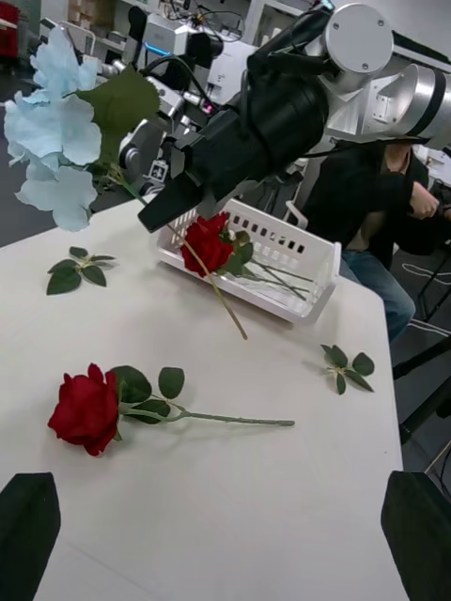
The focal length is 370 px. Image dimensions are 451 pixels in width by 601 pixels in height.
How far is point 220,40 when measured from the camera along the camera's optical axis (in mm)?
1912

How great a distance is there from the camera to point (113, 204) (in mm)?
2367

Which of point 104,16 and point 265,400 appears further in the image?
point 104,16

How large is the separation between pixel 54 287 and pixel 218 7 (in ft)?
19.387

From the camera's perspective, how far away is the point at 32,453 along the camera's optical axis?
0.370 m

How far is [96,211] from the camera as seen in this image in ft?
7.217

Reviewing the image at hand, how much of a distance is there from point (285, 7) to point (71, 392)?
19.495 ft

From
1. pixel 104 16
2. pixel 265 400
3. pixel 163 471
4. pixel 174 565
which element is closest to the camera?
pixel 174 565

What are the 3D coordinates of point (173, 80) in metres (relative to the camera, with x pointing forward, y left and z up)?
(2.011, 0.276, 1.216)

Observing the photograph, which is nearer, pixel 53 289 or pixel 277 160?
pixel 277 160

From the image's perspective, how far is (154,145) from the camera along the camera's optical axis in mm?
2170

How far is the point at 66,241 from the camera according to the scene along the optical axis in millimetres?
717

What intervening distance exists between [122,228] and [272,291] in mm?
368

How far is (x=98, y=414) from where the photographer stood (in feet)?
1.220

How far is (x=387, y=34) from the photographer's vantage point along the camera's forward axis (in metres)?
0.326

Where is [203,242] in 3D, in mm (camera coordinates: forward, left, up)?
(706, 38, 111)

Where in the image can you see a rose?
(207, 246)

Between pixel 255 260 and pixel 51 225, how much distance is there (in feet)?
6.399
